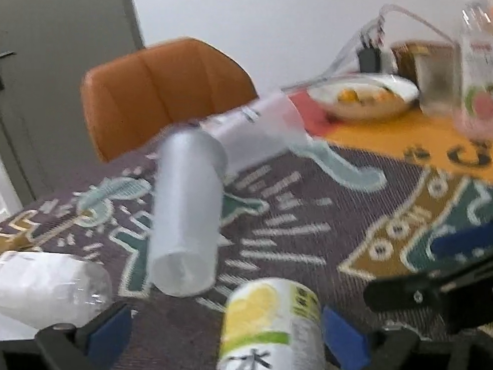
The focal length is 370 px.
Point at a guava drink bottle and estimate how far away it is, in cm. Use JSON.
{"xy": [483, 69], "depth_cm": 39.3}
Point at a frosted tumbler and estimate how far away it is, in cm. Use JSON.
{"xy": [189, 191], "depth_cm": 34.0}
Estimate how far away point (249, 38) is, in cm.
119.1
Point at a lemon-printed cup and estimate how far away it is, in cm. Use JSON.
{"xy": [272, 344], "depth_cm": 17.8}
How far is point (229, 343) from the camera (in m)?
0.19
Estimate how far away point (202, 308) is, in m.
0.29
